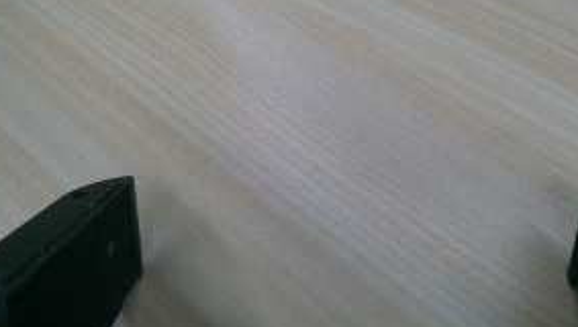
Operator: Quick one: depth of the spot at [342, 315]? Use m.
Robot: Approx. 0.093 m
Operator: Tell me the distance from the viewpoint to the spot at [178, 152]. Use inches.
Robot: Approx. 4.4 in
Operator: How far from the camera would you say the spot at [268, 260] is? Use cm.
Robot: Approx. 9.8 cm
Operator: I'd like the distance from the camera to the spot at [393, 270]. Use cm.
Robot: Approx. 9.6 cm
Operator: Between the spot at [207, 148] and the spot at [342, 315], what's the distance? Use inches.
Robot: Approx. 2.0 in
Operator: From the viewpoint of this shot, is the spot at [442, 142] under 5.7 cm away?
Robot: No
